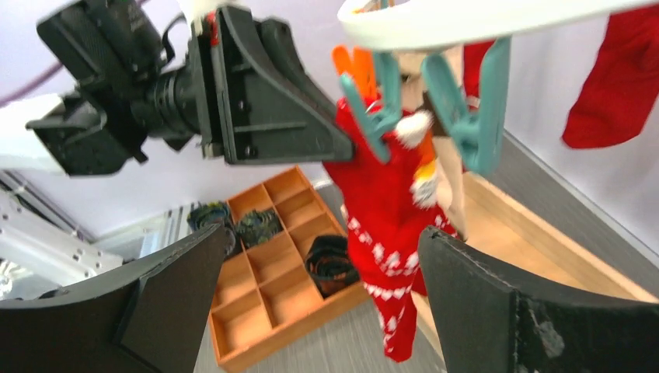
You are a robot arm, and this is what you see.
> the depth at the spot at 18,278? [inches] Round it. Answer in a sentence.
Judging by eye, the spot at 18,278 is 31 in from the camera.
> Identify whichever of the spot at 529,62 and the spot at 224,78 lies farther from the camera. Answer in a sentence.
Between the spot at 529,62 and the spot at 224,78, the more distant from the lens is the spot at 529,62.
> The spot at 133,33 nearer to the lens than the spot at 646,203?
Yes.
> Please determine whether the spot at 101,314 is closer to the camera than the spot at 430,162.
Yes.
